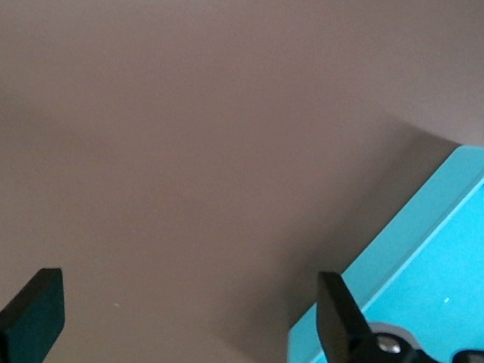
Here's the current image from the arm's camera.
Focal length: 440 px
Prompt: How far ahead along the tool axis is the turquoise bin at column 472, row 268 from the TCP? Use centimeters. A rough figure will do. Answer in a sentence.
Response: Counting only the direction the gripper points, the turquoise bin at column 472, row 268 is ahead of the jaw tips by 30 centimeters.

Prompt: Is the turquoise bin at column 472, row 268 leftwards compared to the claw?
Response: no

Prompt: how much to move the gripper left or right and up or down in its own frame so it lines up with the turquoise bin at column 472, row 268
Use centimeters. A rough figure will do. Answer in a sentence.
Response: To center the turquoise bin at column 472, row 268 on the tool axis, the gripper moves 29 centimeters to the right and 14 centimeters down.

